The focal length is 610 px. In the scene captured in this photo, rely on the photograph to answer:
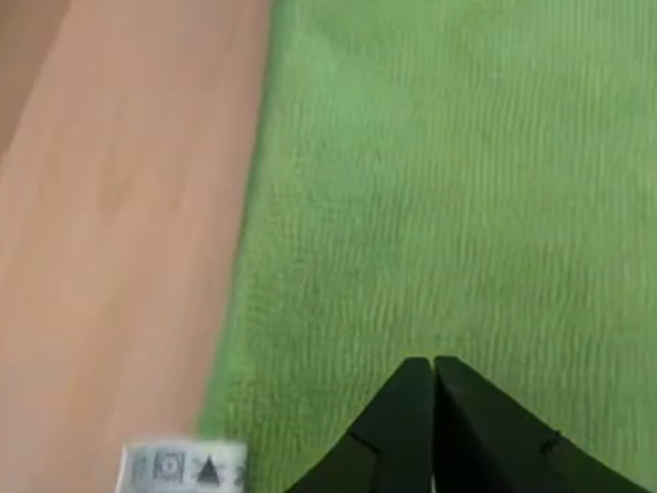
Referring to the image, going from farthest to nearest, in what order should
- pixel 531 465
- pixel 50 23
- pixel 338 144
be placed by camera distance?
1. pixel 50 23
2. pixel 338 144
3. pixel 531 465

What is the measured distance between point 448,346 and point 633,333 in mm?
36

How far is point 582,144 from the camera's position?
5.09 inches

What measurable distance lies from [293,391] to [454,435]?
44 millimetres

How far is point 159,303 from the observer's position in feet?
0.430

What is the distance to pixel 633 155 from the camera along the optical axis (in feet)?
0.415

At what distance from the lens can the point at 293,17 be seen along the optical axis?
0.493ft

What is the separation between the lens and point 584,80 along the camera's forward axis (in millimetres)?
134

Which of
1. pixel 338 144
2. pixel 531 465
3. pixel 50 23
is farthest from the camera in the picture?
pixel 50 23

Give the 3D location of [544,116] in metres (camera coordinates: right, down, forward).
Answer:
(0.048, -0.029, 0.133)

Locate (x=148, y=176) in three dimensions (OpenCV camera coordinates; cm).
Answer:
(-4.1, -1.6, 14.4)

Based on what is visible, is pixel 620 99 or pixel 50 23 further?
pixel 50 23

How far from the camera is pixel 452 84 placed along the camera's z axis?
0.139 meters

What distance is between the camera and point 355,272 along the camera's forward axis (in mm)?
125

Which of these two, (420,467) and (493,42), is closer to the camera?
(420,467)

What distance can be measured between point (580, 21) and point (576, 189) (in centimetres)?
4.3

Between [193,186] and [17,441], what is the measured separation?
0.064 meters

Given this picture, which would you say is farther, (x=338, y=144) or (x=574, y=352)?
(x=338, y=144)

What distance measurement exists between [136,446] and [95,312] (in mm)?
31

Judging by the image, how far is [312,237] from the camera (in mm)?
129

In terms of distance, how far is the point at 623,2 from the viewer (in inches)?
5.49

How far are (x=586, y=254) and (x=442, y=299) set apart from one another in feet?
0.101

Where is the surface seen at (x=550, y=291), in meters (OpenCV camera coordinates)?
(0.044, 0.009, 0.119)
